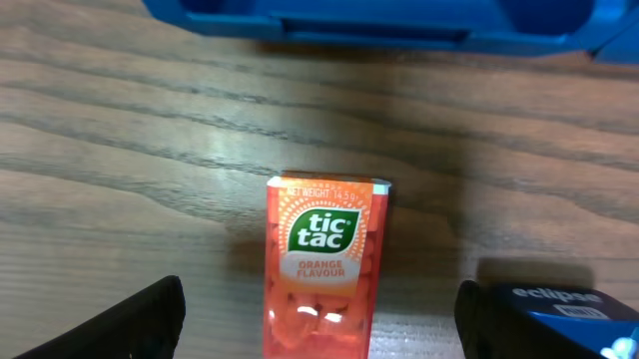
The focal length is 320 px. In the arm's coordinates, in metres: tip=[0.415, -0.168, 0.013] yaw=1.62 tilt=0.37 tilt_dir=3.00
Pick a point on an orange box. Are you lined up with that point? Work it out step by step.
Orange box: pixel (327, 239)
Where the gripper would land: (313, 292)
Offset right in the picture ~ 0.005 m
Offset up in the picture ~ 0.018 m
Picture right, in the arm's axes = (cos(yaw), sin(yaw)) = (cos(1.62), sin(1.62)) = (-0.049, 0.999)
Picture up, in the arm's axes = (-sin(yaw), cos(yaw)) = (-0.999, -0.049)
Move = offset right * picture right + offset up * picture up = 0.005 * (-0.049, 0.999) + 0.018 * (-0.999, -0.049) = (-0.018, 0.004) m
Goal = tip + move = (0.415, -0.168) + (-0.018, 0.004) = (0.397, -0.164) m
Length of the move = sqrt((-0.018)**2 + 0.004**2) = 0.018 m
Lined up (within 0.02 m)? 0.018 < 0.02, so yes
